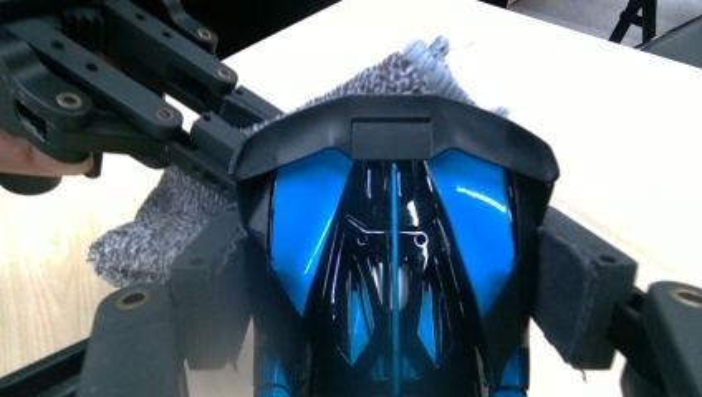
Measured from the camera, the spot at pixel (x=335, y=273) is 7 cm away.
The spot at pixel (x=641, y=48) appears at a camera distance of 71 cm.
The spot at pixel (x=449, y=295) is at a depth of 7 cm.
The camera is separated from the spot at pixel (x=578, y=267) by 6 cm.
